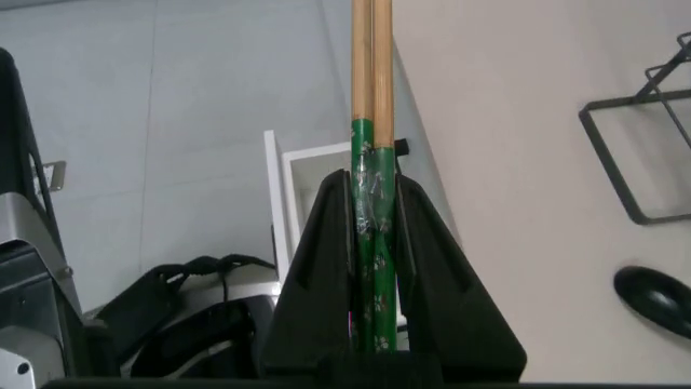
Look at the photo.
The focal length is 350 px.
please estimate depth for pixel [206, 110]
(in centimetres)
Looks like 135.7 centimetres.
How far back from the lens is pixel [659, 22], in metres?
It's about 0.442 metres away.
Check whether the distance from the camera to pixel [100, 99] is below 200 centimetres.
yes
